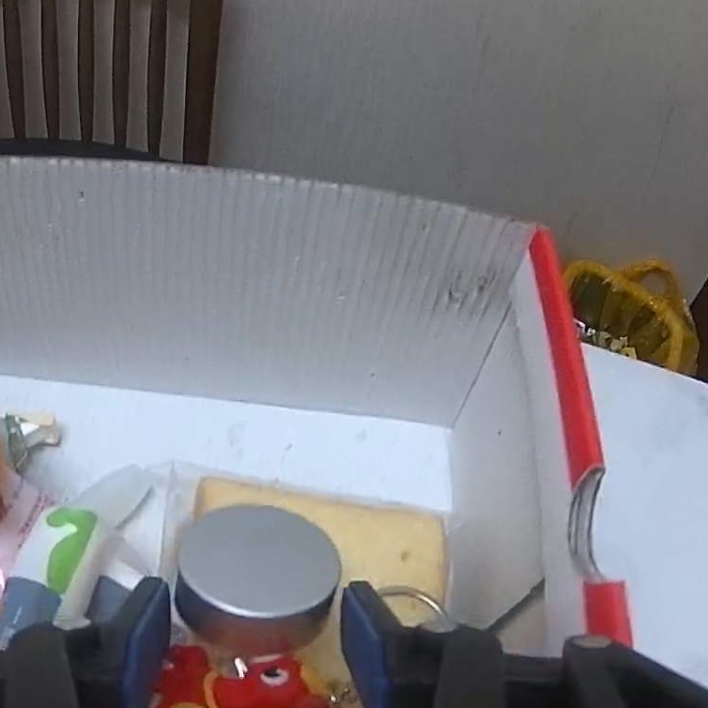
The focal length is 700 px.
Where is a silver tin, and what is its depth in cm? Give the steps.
Position in the image: (257, 567)
Edges: (248, 660), (266, 505)
Apparent size = sqrt((266 - 248)^2 + (660 - 505)^2) = 156 px
Real size ≈ 3.6 cm
Distance = focal length * real size / apparent size = 700 * 3.6 / 156 = 16.2 cm
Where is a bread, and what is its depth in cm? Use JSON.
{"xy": [396, 544], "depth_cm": 21.1}
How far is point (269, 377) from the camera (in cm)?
27.1
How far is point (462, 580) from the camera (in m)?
0.236
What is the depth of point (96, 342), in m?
0.263
